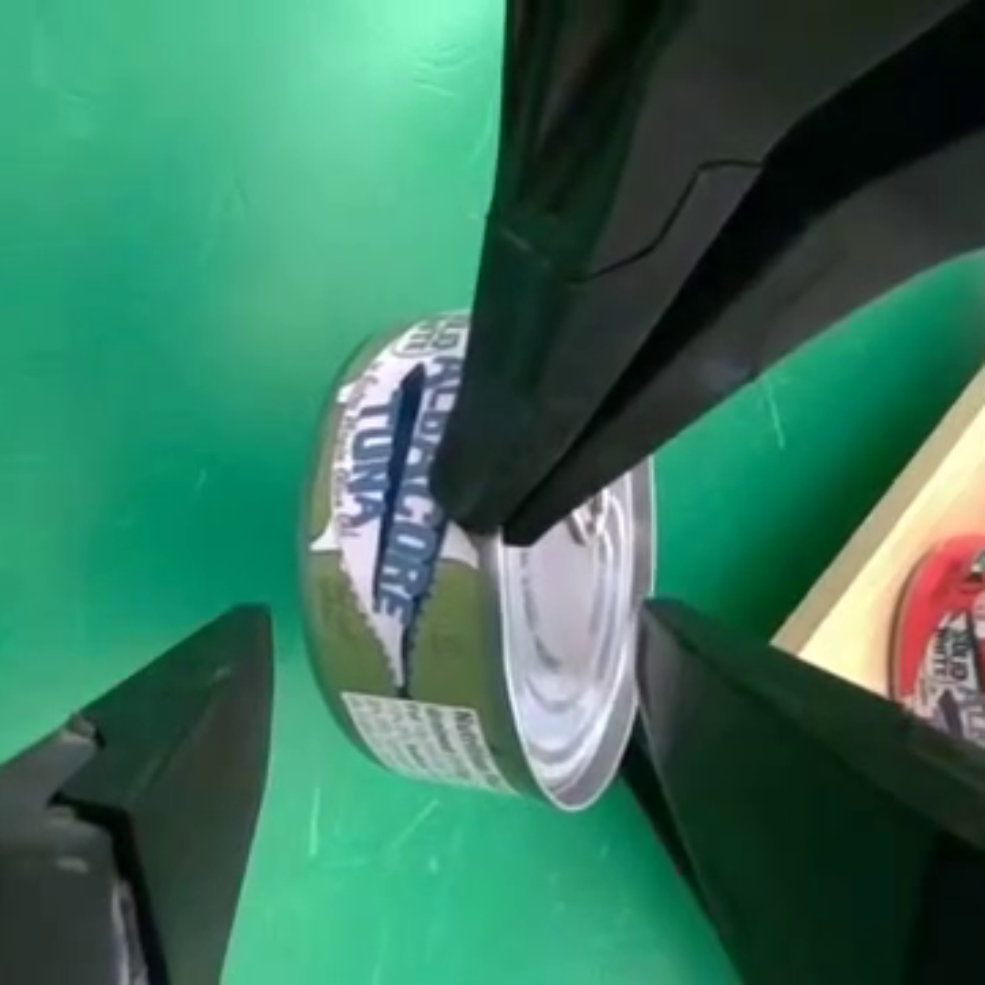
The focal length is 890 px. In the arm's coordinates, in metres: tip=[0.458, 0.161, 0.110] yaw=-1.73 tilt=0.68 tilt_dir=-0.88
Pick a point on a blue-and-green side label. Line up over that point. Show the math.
Blue-and-green side label: pixel (398, 548)
Spot straight below the gripper: (432, 642)
Offset right in the picture ≈ -0.003 m
Offset up in the picture ≈ 0.012 m
Picture right, in the arm's axes = (cos(yaw), sin(yaw)) = (cos(-1.73), sin(-1.73)) = (-0.159, -0.987)
Picture up, in the arm's axes = (-sin(yaw), cos(yaw)) = (0.987, -0.159)
Move = offset right * picture right + offset up * picture up = -0.003 * (-0.159, -0.987) + 0.012 * (0.987, -0.159) = (0.012, 0.001) m
Goal = tip + move = (0.458, 0.161) + (0.012, 0.001) = (0.470, 0.162) m
Distance to move = sqrt(0.012^2 + 0.001^2) = 0.012 m
Lined up already (within 0.02 m)? 0.012 < 0.02, so yes
